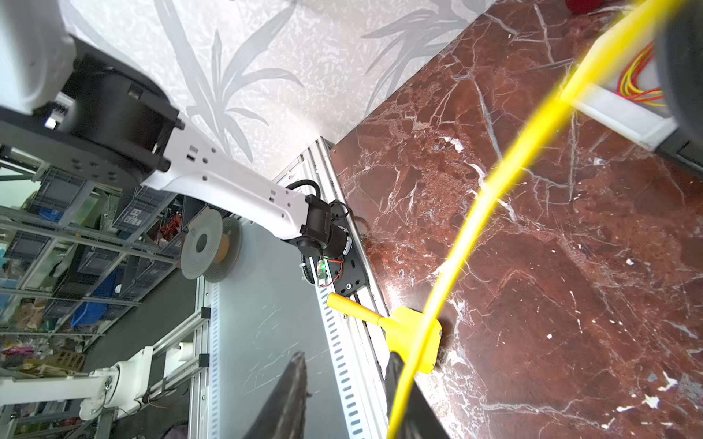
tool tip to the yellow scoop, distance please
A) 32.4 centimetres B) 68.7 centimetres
A)
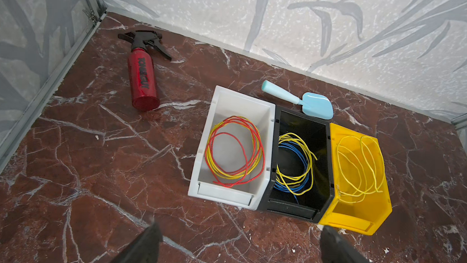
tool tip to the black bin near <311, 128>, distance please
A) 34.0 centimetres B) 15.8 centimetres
A)
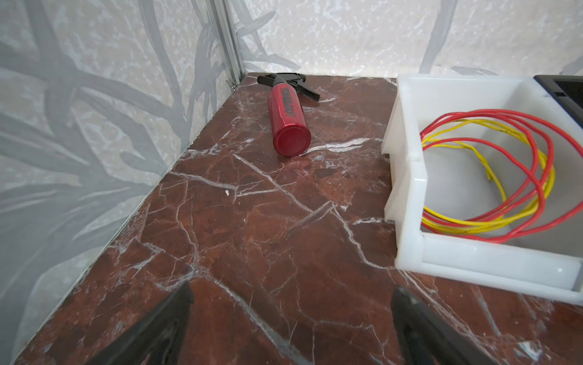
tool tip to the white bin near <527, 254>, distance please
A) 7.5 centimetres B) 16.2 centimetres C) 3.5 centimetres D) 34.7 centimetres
B)
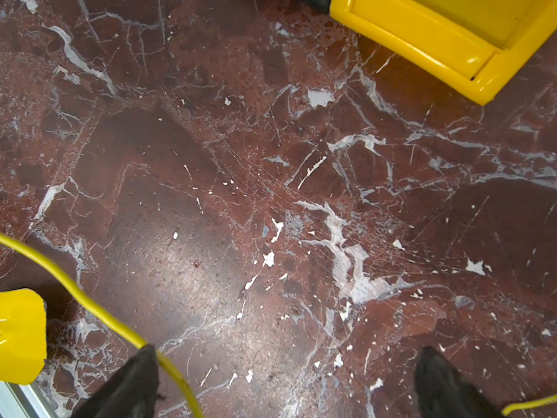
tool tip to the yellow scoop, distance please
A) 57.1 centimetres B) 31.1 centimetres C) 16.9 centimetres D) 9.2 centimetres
B)
